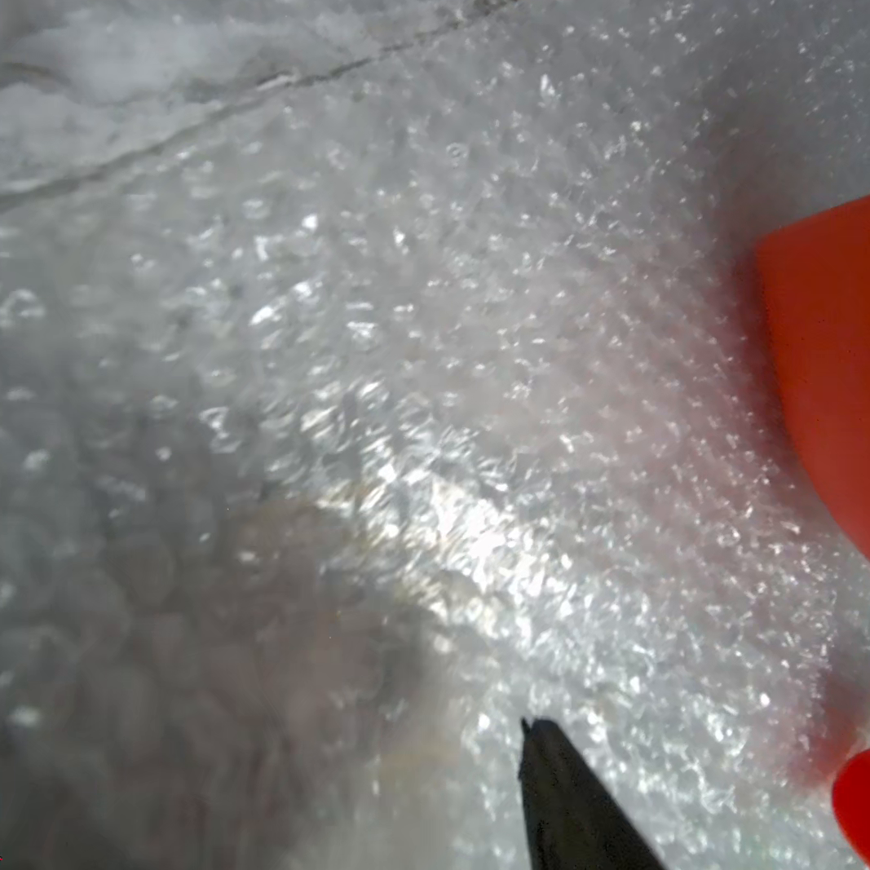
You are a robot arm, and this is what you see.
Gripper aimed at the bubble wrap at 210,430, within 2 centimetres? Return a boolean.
false
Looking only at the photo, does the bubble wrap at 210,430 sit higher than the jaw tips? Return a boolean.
true
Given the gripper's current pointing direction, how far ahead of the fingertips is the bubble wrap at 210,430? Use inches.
0.9 inches
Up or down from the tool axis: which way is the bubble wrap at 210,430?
up
